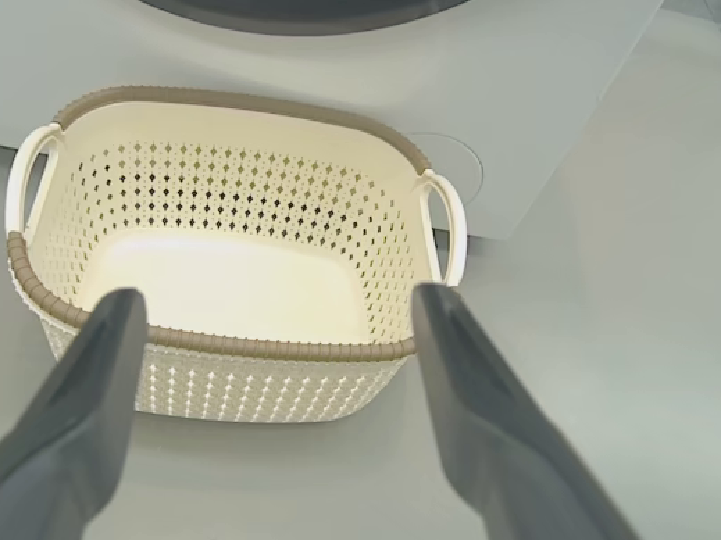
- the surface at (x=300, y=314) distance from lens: 56.4 centimeters
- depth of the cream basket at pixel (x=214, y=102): 50.9 centimeters
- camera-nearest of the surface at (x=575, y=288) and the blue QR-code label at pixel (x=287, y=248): not found
